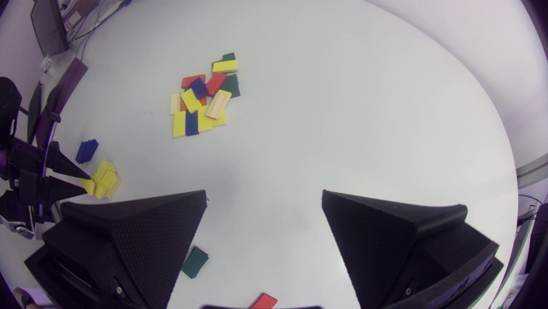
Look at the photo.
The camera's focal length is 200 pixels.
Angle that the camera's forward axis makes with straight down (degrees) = 17
